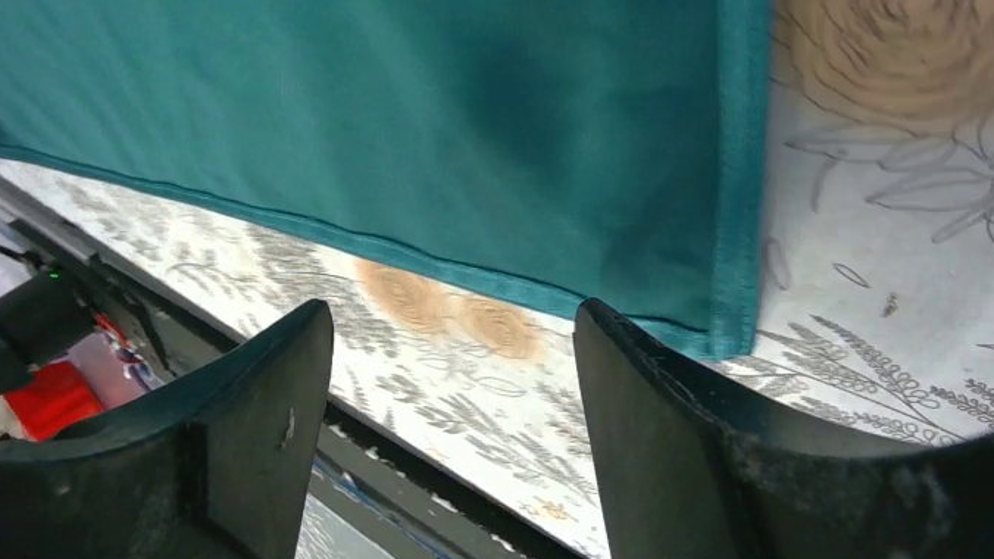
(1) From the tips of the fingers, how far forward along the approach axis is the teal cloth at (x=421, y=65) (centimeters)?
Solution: 5.3
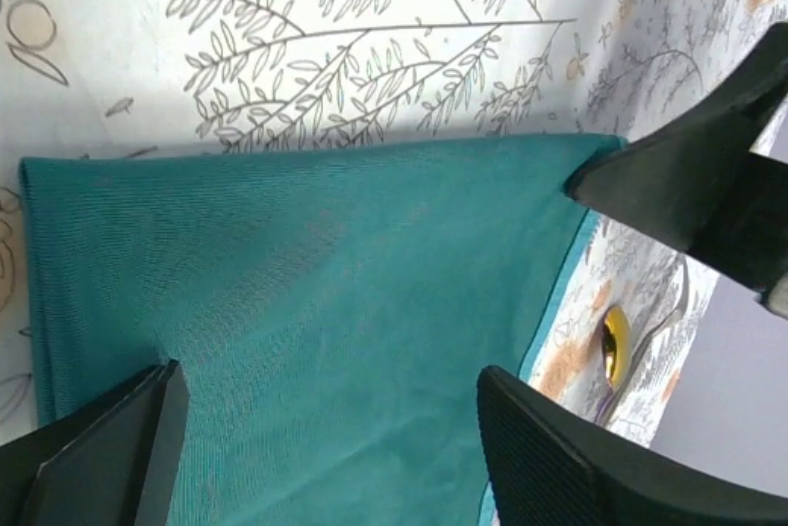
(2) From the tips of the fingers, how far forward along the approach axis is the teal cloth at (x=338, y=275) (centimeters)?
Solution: 3.9
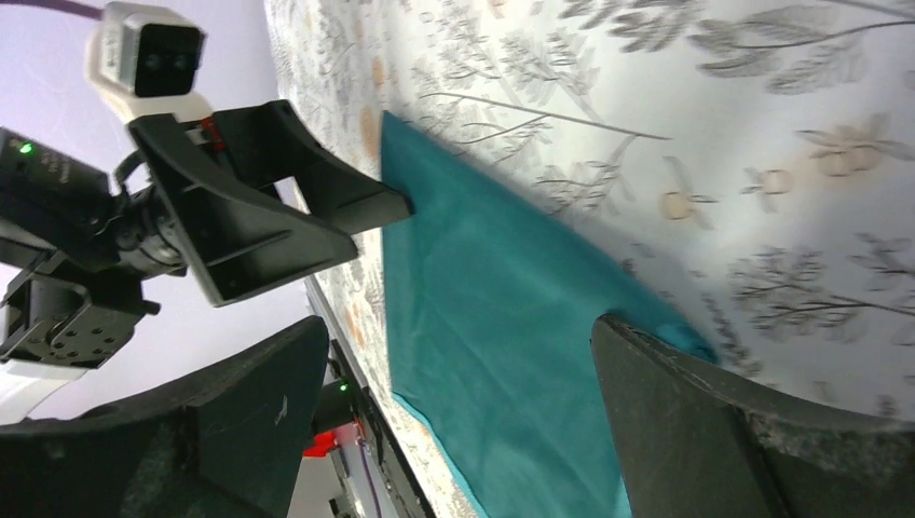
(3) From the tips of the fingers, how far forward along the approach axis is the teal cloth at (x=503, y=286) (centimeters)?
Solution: 5.3
